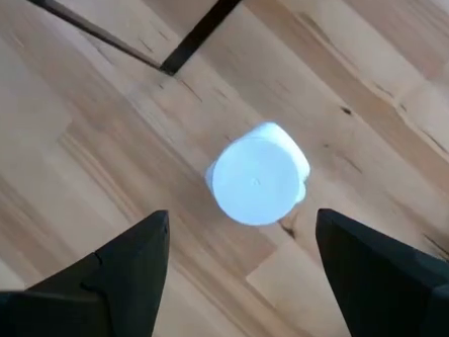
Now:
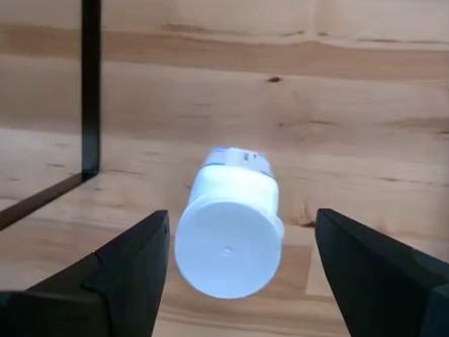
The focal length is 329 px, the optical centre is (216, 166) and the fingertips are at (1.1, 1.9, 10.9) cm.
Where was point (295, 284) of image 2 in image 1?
[242, 266]
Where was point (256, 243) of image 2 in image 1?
[279, 187]
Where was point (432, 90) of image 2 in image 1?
[441, 202]
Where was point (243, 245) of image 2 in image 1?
[268, 185]
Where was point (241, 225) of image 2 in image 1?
[278, 170]
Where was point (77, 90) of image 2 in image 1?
[206, 7]
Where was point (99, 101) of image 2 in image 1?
[214, 29]
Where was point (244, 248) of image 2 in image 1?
[267, 188]
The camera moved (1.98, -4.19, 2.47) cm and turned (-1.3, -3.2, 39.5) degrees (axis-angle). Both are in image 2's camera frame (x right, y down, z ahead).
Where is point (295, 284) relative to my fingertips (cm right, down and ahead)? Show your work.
Match in image 1: (242, 266)
Lens distortion: small
With the camera's turn undone = (242, 266) rotated by (1.3, 3.2, -39.5) degrees = (315, 214)
Shift in y = 214 - 284 = -70 px
Pixels from centre = 214 - 166 = 48 px
Depth = (focal length * move down - pixels from centre * move ahead) / shift = (329 * (-4.19) - 48 * 2.47) / (-70) = (-1378.51 - 118.56) / (-70) = -1497.07 / (-70) = 21.4 cm
Right of the camera = (x - centre x) * depth / focal length = (295 - 216) * 21.4 / 329 = 5.1 cm
Down from the camera = (y - centre y) * depth / focal length = (284 - 166) * 21.4 / 329 = 7.7 cm
From the fingertips = (right, down, depth) - fingertips = (5.1, 7.7, 21.4) - (1.1, 1.9, 10.9) = (4.0, 5.8, 10.5) cm
If I closed now, would that point be between the fingertips? no
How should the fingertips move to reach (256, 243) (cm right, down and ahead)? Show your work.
Match in image 1: (279, 187)
Lens distortion: small
With the camera's turn undone = (279, 187) rotated by (1.3, 3.2, -39.5) degrees = (293, 129)
Shift in y = 129 - 243 = -114 px
Pixels from centre = 129 - 166 = -37 px
Depth = (focal length * move down - pixels from centre * move ahead) / shift = (329 * (-4.19) - (-37) * 2.47) / (-114) = (-1378.51 - (-91.39)) / (-114) = -1287.12 / (-114) = 11.3 cm
Right of the camera = (x - centre x) * depth / focal length = (256 - 216) * 11.3 / 329 = 1.4 cm
Down from the camera = (y - centre y) * depth / focal length = (243 - 166) * 11.3 / 329 = 2.6 cm
From the fingertips = (right, down, depth) - fingertips = (1.4, 2.6, 11.3) - (1.1, 1.9, 10.9) = (0.3, 0.7, 0.4) cm
If I closed now, would that point be between the fingertips? yes
